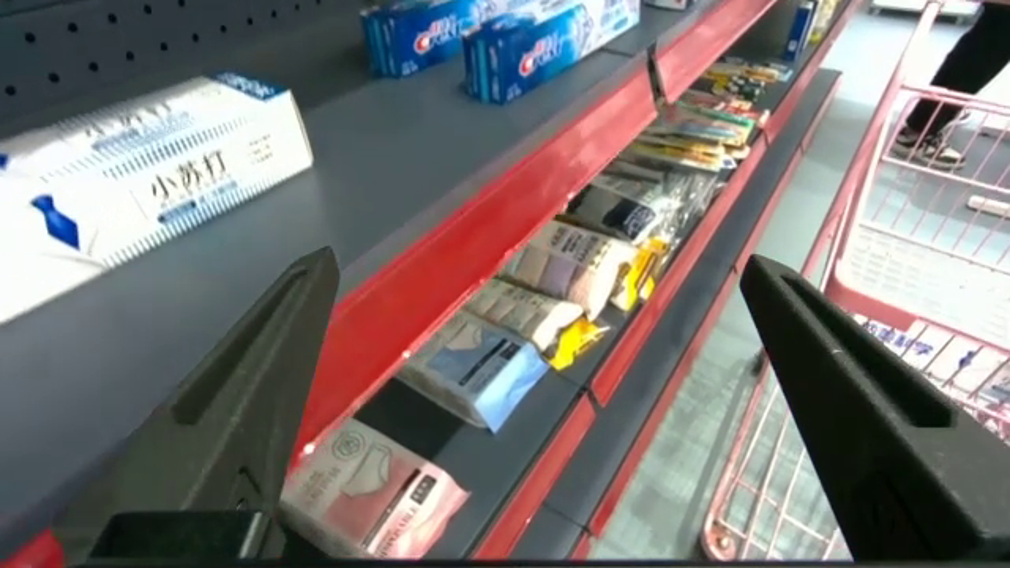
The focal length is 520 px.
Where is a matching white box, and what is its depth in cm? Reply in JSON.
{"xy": [142, 166], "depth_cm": 21.9}
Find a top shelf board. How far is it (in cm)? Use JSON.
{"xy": [395, 188], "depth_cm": 26.0}
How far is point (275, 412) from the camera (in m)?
0.093
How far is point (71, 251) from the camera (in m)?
0.212
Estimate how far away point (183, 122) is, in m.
0.233
